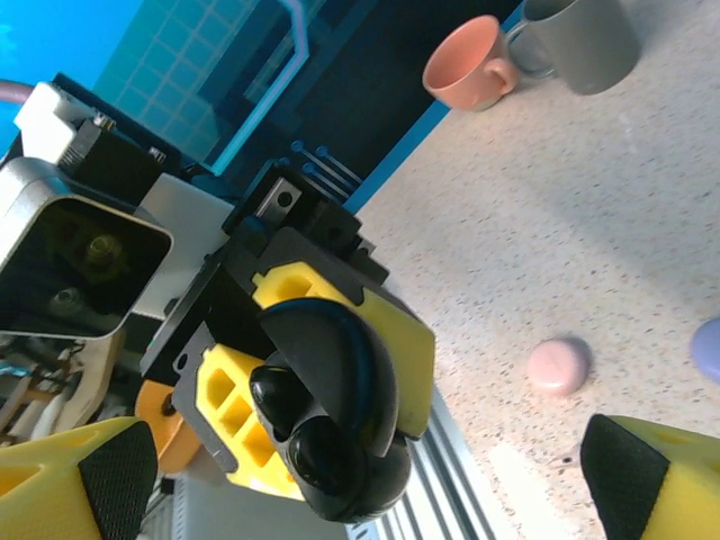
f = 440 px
How far is the spot at (221, 315) located from the spot at (81, 75)? In inches, please. Just the number. Answer: 23.7
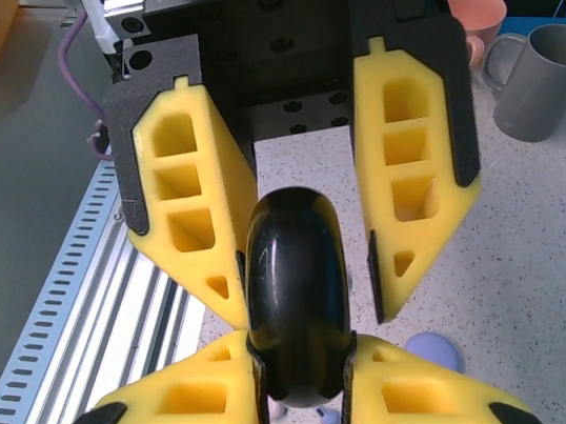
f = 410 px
How far is the spot at (125, 154) located from the spot at (191, 389)? In inches, please. Just the number. Answer: 2.3
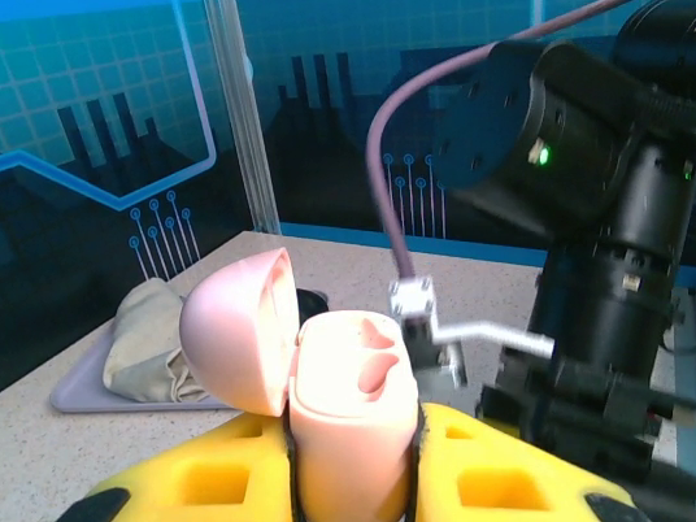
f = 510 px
How far is the spot at (59, 14) located from the spot at (331, 214)? In inches, please. Just the number. Answer: 20.1
